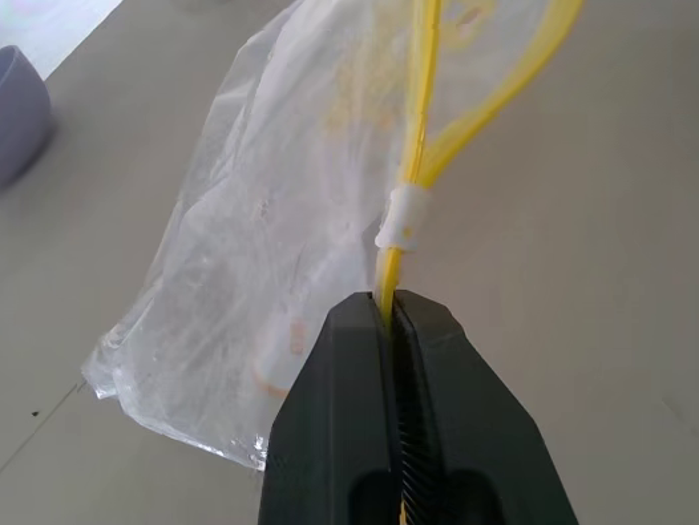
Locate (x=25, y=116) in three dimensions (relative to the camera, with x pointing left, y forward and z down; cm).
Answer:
(26.0, 40.9, -11.8)

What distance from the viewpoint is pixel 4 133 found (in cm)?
40.0

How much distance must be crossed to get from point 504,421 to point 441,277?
91 millimetres

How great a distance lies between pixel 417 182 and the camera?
3.65 inches

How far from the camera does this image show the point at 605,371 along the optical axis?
0.125 m

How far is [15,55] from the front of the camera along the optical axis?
41.1 centimetres

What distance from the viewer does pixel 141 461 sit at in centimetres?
17.5

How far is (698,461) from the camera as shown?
4.22 inches

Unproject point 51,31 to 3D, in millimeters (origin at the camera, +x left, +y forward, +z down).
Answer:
(420, 719, -327)

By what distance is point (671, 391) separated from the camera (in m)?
0.116

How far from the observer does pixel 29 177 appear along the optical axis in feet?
1.286

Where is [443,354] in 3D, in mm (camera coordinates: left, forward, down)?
(-13, 73, 13)

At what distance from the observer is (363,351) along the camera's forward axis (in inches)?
2.87
